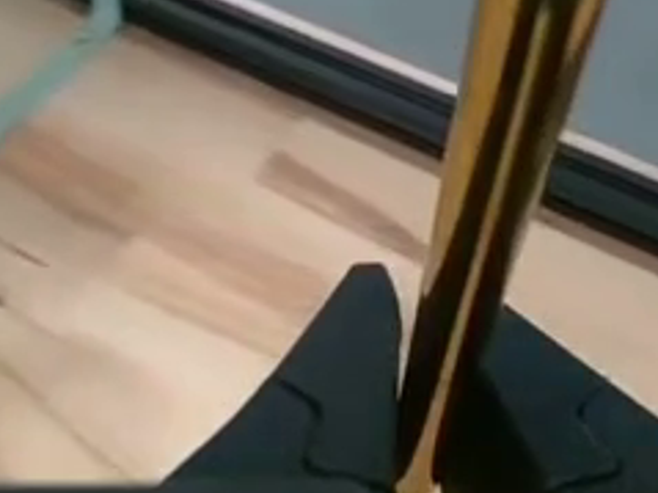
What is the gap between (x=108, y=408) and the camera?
31.2cm

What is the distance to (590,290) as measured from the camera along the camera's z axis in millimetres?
340

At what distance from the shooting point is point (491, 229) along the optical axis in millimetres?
68

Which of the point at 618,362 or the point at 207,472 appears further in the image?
the point at 618,362

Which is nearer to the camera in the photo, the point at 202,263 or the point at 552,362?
the point at 552,362

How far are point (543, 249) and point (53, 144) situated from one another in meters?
0.208

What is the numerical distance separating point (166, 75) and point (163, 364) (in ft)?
0.480

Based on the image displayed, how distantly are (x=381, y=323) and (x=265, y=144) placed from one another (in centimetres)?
29.9

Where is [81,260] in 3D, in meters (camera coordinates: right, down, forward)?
(-0.095, 0.005, 0.346)

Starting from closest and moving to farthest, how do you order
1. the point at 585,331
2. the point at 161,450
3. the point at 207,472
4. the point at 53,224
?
the point at 207,472
the point at 161,450
the point at 585,331
the point at 53,224

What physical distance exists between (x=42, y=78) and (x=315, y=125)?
0.127 meters

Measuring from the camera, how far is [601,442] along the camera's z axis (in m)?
0.066

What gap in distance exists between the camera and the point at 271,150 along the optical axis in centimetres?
38.0

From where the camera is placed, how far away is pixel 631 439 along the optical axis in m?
0.066

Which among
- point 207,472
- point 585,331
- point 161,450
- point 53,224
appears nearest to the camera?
point 207,472

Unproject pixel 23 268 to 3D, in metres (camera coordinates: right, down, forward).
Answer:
(-0.117, 0.008, 0.343)

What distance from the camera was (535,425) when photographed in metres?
0.068

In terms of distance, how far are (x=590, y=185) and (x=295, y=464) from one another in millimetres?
306

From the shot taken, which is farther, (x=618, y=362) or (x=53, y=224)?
(x=53, y=224)

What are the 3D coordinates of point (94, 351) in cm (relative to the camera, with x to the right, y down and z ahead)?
(-8.3, 3.7, 32.4)

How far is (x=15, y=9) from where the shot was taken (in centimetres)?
42.9

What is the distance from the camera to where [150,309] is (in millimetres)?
334

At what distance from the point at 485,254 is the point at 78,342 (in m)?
0.278
